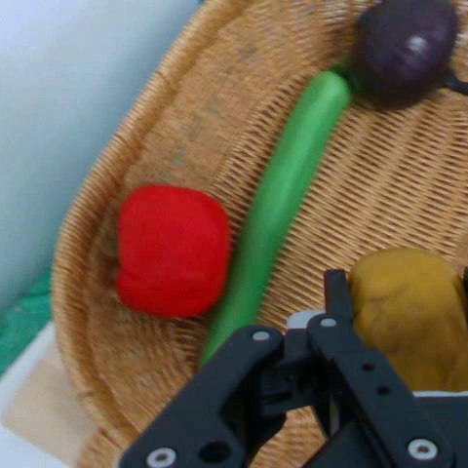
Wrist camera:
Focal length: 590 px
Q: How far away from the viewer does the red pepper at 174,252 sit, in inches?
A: 12.8 in
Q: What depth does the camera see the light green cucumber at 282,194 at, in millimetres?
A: 379 mm
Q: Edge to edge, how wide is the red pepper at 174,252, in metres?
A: 0.061 m
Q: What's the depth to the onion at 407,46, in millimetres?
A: 368 mm
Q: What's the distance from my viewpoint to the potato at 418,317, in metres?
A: 0.172 m
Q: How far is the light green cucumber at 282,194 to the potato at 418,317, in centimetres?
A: 21.8 cm
